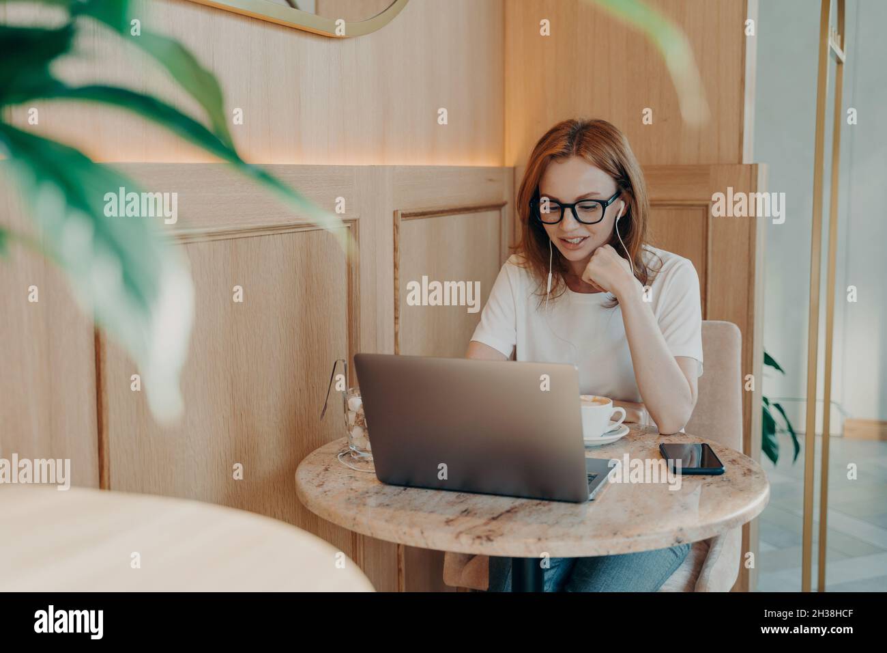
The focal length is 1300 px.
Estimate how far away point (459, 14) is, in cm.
259.2
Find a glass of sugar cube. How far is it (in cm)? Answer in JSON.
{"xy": [357, 427], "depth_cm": 193.2}
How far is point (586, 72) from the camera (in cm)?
277.1
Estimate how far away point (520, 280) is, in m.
2.315
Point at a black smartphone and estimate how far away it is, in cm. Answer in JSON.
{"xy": [692, 457], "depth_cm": 186.9}
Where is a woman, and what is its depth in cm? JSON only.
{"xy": [597, 312], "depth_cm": 225.2}
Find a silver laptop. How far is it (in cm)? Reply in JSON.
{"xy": [478, 426], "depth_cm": 168.6}
